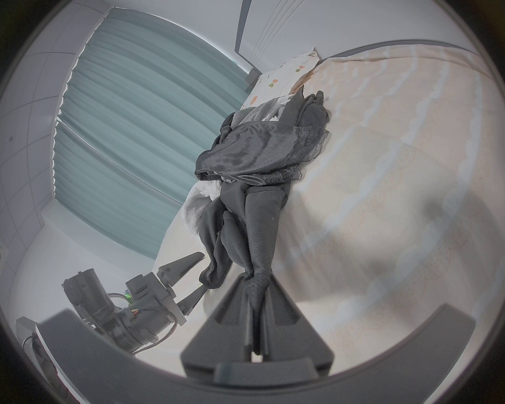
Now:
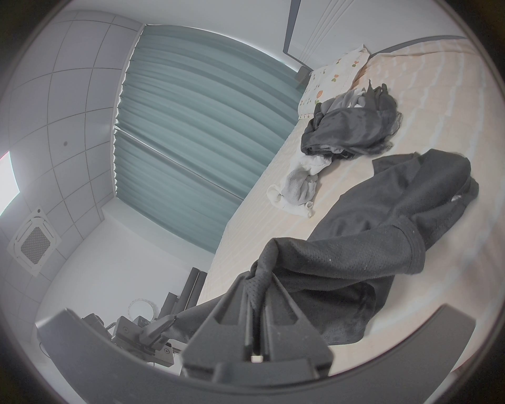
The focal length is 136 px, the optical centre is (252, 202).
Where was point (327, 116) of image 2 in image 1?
[236, 130]
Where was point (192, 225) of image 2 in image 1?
[132, 232]
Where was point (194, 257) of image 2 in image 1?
[135, 264]
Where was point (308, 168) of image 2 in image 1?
[206, 194]
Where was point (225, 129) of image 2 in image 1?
[165, 128]
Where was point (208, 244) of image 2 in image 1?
[151, 252]
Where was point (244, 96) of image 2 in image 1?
[188, 95]
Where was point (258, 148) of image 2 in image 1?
[199, 151]
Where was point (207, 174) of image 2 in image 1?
[145, 176]
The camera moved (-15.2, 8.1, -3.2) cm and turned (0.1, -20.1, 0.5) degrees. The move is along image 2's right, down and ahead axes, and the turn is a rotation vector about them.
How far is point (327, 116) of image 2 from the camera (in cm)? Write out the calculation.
Match in image 1: (236, 130)
Lens distortion: too large to triangulate
Depth ≈ 30.8 cm
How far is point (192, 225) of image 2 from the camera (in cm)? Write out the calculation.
Match in image 1: (132, 232)
Lens distortion: too large to triangulate
Depth ≈ 245.9 cm
